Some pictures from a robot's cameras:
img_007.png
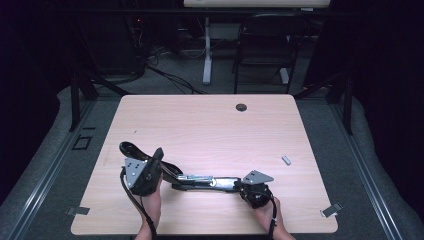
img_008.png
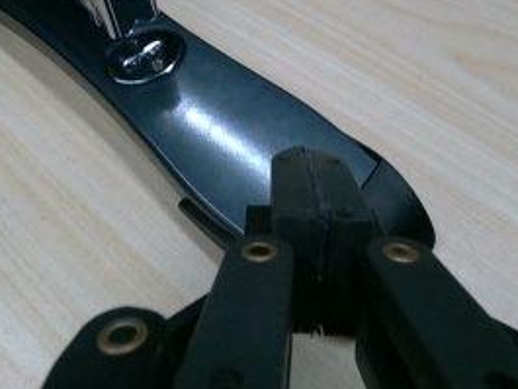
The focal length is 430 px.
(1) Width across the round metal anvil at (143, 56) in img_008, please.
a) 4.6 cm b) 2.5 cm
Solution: b
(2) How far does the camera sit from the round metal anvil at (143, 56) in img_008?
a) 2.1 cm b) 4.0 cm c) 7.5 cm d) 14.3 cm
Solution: d
